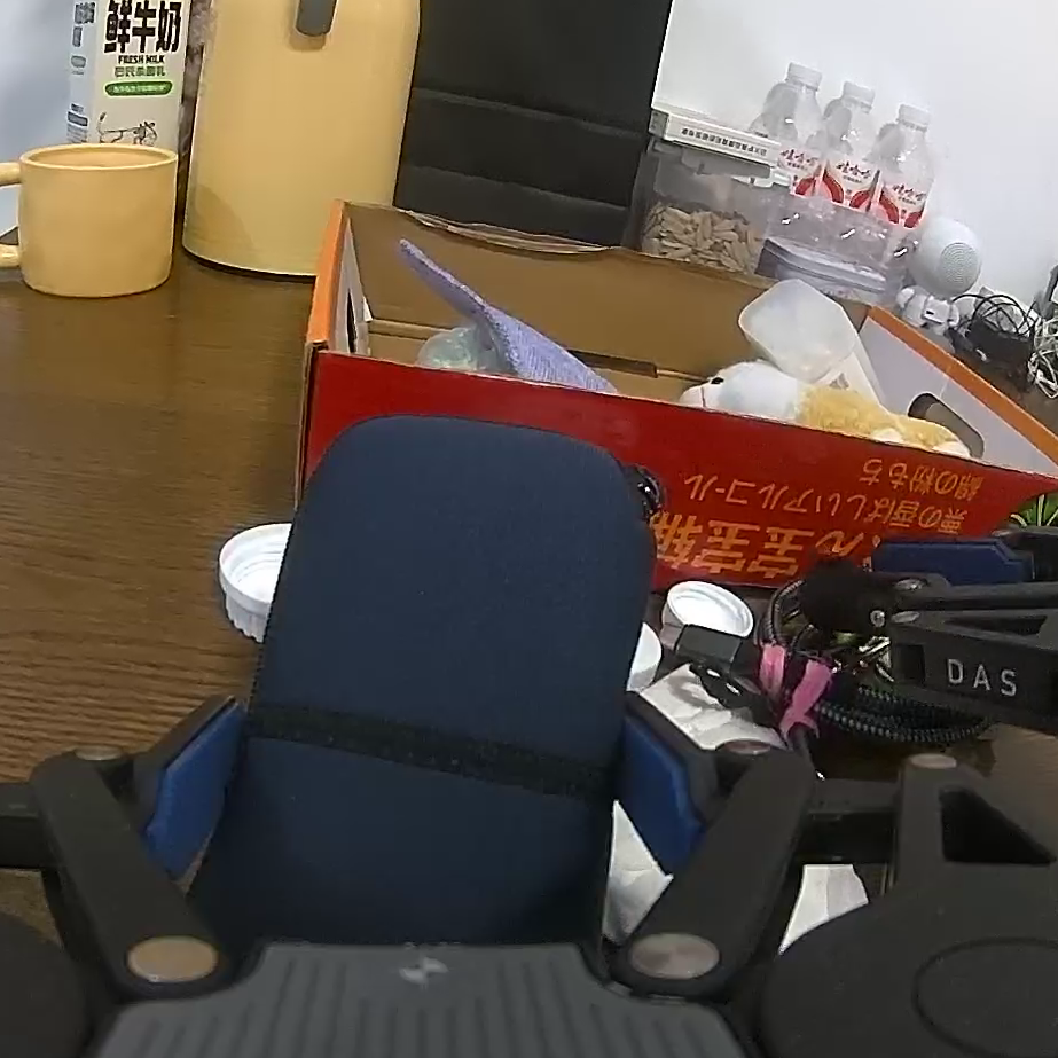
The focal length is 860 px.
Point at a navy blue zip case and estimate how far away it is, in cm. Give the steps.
Pixel: (449, 640)
Endpoints: (257, 672), (622, 726)
Apparent size = √((622 - 257)² + (726 - 672)²) = 369 px
Actual size ≈ 6.0 cm
Distance from the camera = focal length · actual size / apparent size = 860 · 6.0 / 369 = 14.0 cm
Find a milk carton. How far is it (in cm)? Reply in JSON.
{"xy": [128, 38], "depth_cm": 52.6}
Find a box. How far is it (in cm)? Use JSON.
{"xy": [673, 468], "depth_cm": 25.8}
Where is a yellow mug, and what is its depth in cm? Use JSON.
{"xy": [100, 221], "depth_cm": 43.8}
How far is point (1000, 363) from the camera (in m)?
0.746
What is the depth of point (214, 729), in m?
0.124
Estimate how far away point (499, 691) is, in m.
0.131
